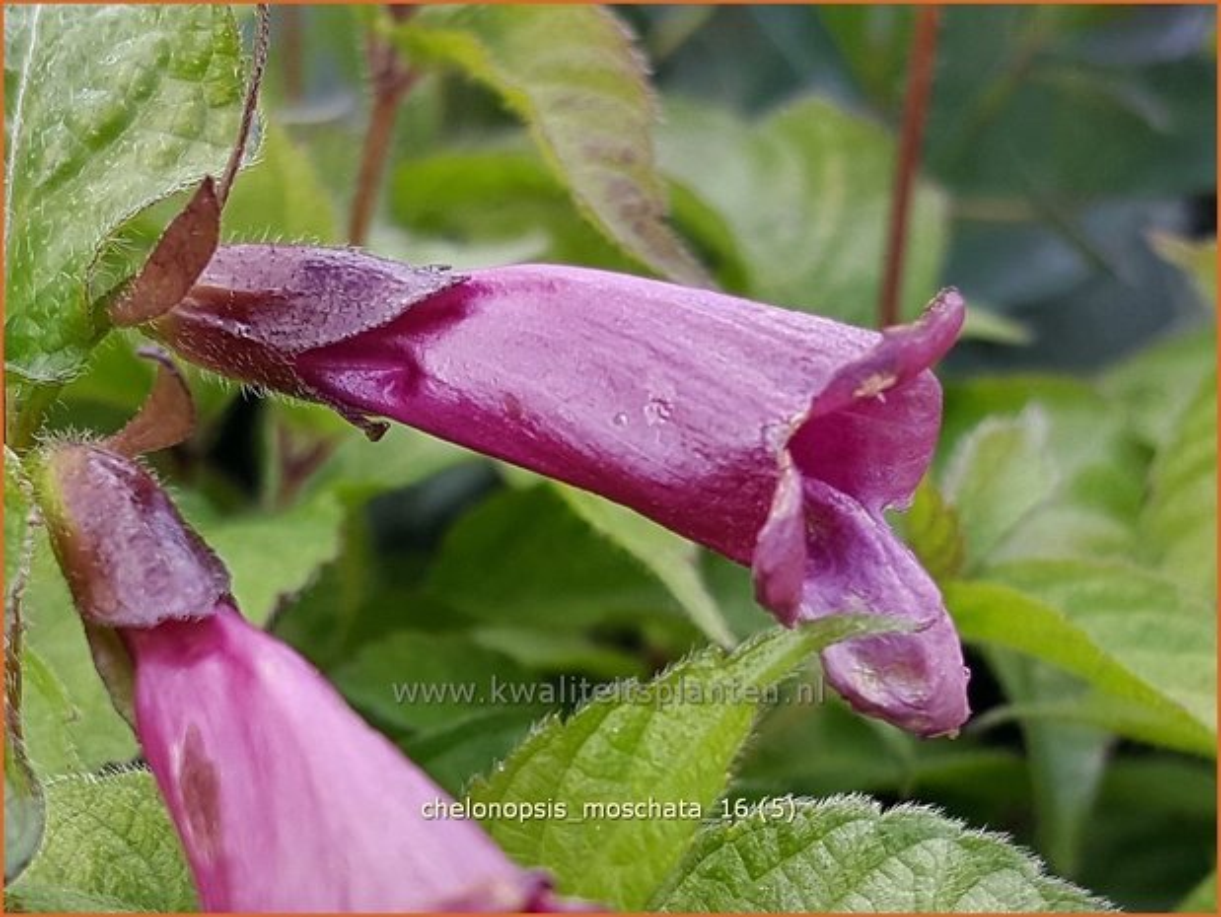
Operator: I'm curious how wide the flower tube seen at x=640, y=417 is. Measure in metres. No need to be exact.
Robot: 0.01 m
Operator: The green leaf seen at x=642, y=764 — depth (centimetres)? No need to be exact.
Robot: 13 cm
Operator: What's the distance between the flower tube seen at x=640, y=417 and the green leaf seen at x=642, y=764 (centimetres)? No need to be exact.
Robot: 2 cm
